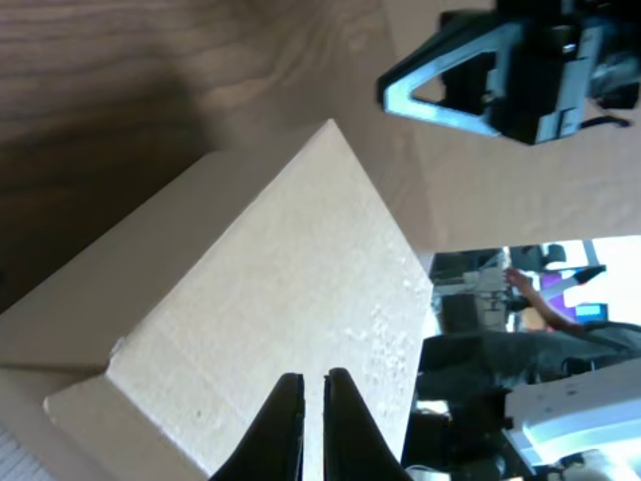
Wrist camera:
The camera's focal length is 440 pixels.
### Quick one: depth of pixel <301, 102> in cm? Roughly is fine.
45 cm

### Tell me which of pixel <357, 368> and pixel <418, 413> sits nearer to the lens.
pixel <357, 368>

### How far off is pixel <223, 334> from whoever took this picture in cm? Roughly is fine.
14 cm

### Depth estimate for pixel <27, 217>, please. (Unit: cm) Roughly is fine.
19 cm

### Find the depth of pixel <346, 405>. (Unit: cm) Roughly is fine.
8 cm

